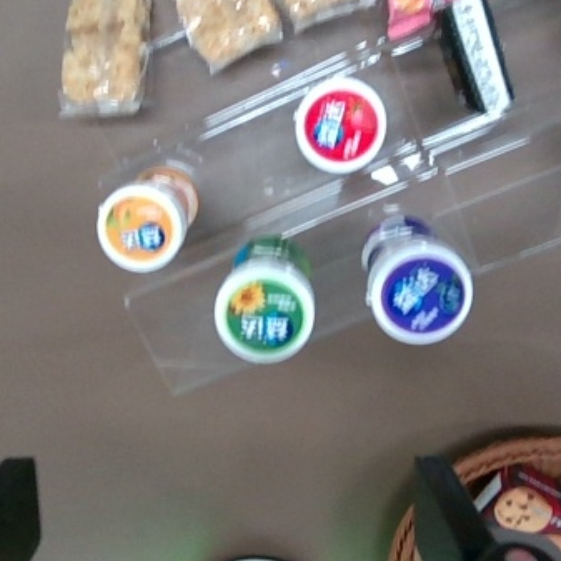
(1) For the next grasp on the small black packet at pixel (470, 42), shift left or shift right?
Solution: Right
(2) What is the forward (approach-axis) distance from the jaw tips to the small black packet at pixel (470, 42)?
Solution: About 10.3 in
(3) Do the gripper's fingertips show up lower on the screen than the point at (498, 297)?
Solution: Yes
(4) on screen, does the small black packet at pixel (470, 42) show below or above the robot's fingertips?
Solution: Above
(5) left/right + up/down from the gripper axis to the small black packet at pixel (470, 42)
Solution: Right 5.2 in and up 5.7 in
